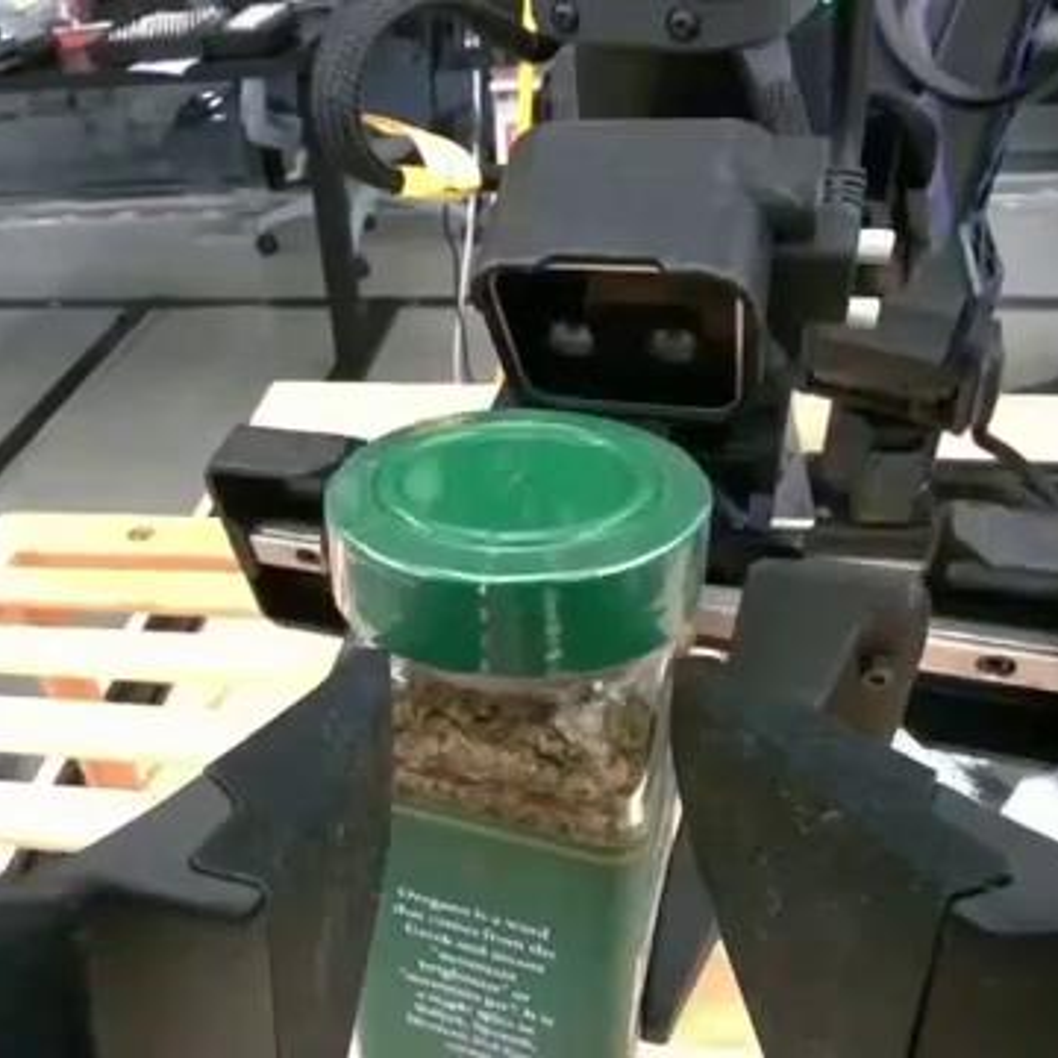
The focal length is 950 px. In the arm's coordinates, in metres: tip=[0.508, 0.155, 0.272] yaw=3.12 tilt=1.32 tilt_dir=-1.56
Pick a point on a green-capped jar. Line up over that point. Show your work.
Green-capped jar: pixel (518, 747)
Spot straight below the gripper: (510, 706)
Gap right in the picture ≈ 0.000 m
Gap up in the picture ≈ -0.006 m
Picture right, in the arm's axes = (cos(yaw), sin(yaw)) = (cos(3.12), sin(3.12)) = (-1.000, 0.022)
Picture up, in the arm's axes = (-sin(yaw), cos(yaw)) = (-0.022, -1.000)
Move = gap right × picture right + gap up × picture up = 0.000 × (-1.000, 0.022) + (-0.006) × (-0.022, -1.000) = (0.000, 0.006) m
Target = tip + move = (0.508, 0.155) + (0.000, 0.006) = (0.508, 0.161) m
Length of the move = √(0.000² + 0.006²) = 0.006 m
Lined up to begin with (within 0.02 m)? 0.006 < 0.02, so yes
